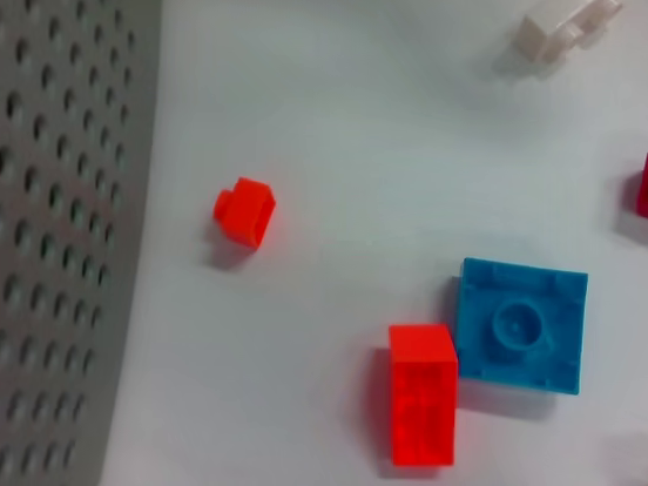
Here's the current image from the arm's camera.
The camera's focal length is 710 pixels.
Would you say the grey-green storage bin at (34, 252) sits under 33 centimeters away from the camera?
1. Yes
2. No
1.
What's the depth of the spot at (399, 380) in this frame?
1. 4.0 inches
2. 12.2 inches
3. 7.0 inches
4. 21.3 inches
3.
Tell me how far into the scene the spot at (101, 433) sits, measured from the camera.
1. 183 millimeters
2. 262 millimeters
1.
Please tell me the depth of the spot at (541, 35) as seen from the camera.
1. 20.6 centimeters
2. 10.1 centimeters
1.
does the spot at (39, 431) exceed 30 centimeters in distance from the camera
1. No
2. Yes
1.
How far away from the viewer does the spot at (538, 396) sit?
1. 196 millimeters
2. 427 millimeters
1.
